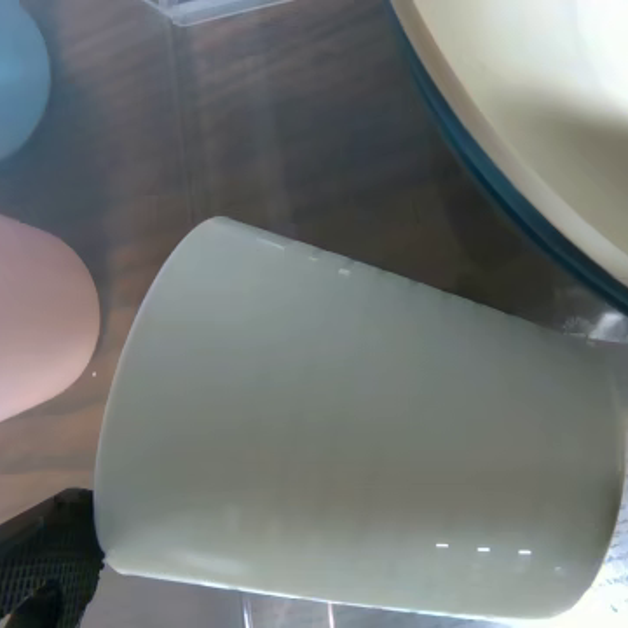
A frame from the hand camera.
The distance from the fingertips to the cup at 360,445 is 0.7 inches.
